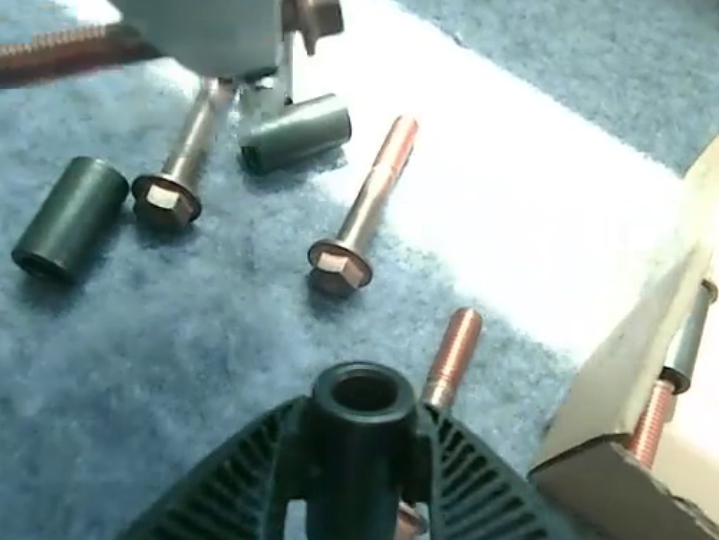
Looking at the point at <716, 38> and the point at <121, 79>, the camera sits closer to the point at <121, 79>.
The point at <515, 155> has a depth from the camera of 24 centimeters.
In camera coordinates, the point at <385, 277> has a depth of 20 centimeters.
The actual distance between the point at <115, 388> and the point at <515, 155> is close to 16 centimeters.
In the real scene, the point at <121, 79> and the point at <716, 38> are separated by 25 centimeters, point to point.
The depth of the point at <19, 424> is 17 centimeters.
The point at <115, 388> appears at a camera distance of 17 centimeters.
